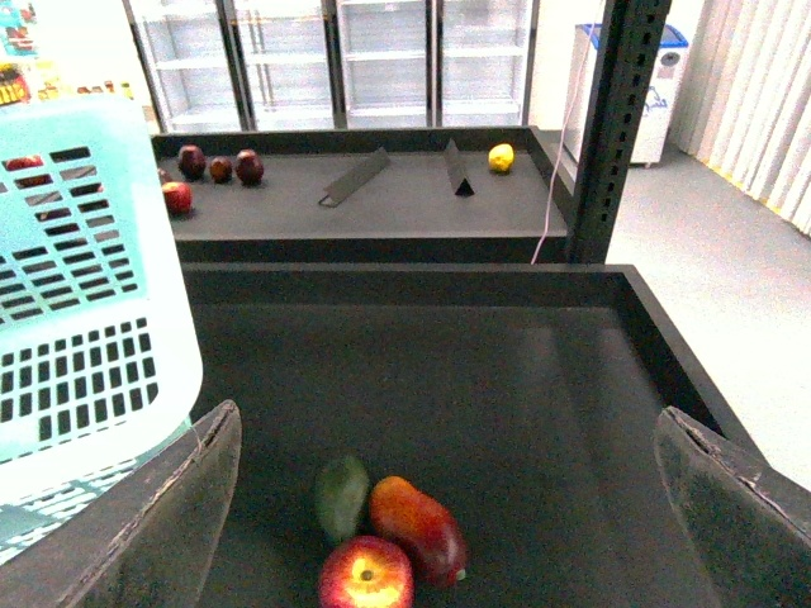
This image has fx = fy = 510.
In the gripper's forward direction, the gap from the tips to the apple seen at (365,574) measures 17.1cm.
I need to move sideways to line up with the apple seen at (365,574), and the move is 4.1cm to the left.
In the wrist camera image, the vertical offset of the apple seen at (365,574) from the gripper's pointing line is 32.4cm down.
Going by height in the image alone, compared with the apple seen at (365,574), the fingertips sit higher.
